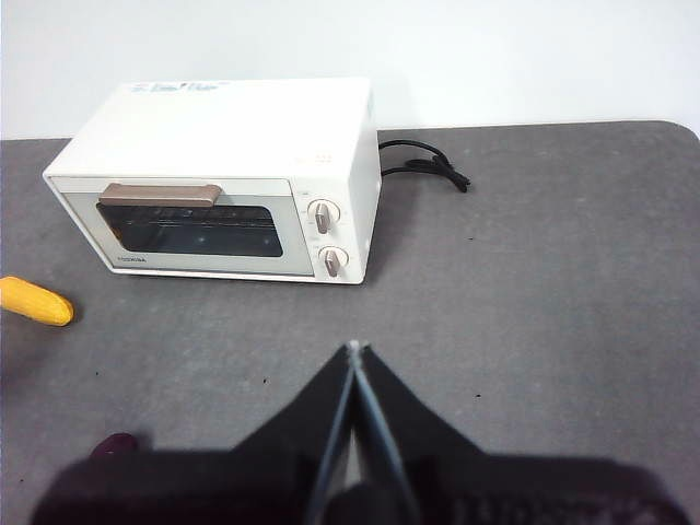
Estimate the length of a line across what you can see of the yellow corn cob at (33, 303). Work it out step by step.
Actual size ≈ 3.9 cm
Opposite edges: (29, 316), (40, 288)
Size in the image = √((40 - 29)² + (316 - 288)²) = 30 px
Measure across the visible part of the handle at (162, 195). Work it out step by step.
Actual size ≈ 13.4 cm
Opposite edges: (102, 194), (218, 196)
Size in the image = √((218 - 102)² + (196 - 194)²) = 116 px
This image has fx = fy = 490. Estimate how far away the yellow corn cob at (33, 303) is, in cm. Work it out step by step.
Distance = focal length · actual size / size in the image = 490 · 3.9 / 30 = 63.7 cm
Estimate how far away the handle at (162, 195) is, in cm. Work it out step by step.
Distance = focal length · actual size / size in the image = 490 · 13.4 / 116 = 56.6 cm
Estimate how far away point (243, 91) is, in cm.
63.7
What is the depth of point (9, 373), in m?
0.619
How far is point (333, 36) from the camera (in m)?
0.794
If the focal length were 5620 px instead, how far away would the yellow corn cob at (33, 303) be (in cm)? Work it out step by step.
Distance = focal length · actual size / size in the image = 5620 · 3.9 / 30 = 730.6 cm
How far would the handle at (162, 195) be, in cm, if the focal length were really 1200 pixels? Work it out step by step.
Distance = focal length · actual size / size in the image = 1200 · 13.4 / 116 = 138.6 cm
